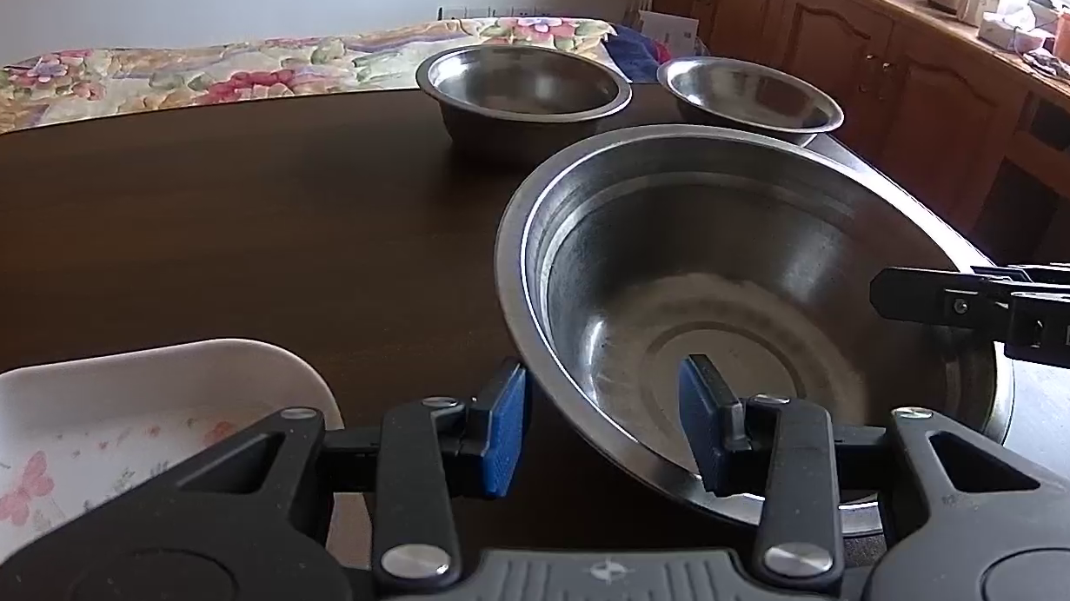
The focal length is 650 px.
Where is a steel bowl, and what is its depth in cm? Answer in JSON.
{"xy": [563, 88], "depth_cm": 42.4}
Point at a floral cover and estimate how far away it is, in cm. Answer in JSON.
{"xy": [66, 83], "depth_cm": 87.8}
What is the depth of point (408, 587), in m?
0.06
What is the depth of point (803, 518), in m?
0.07
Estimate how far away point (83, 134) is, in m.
0.33
